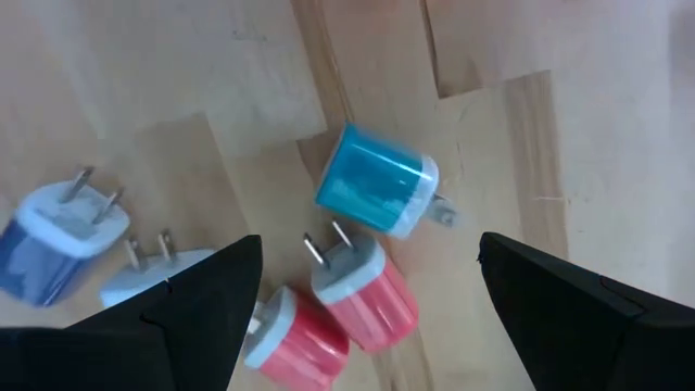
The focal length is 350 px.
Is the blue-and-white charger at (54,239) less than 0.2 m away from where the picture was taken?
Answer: yep
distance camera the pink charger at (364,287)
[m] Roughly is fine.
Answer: approximately 0.13 m
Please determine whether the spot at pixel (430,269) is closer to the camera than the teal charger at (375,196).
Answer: nope
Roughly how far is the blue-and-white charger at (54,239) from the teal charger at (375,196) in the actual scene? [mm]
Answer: approximately 113 mm
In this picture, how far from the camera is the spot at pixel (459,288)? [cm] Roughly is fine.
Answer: approximately 17 cm
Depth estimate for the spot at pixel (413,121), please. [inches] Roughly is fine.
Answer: approximately 6 in
